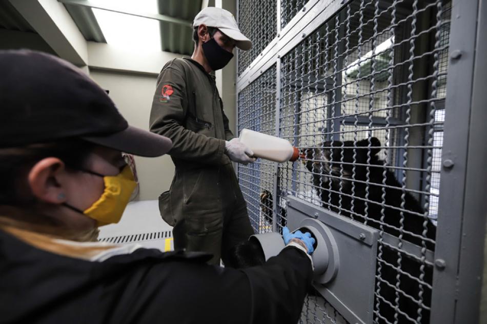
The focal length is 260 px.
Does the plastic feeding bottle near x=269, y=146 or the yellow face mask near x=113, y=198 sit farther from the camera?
The plastic feeding bottle

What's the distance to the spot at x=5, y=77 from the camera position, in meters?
0.428m

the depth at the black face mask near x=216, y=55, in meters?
1.137m

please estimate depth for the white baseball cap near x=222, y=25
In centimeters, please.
106.2cm

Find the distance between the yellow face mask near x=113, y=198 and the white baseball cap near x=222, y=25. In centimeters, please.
84.2cm

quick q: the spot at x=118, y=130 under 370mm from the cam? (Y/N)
N

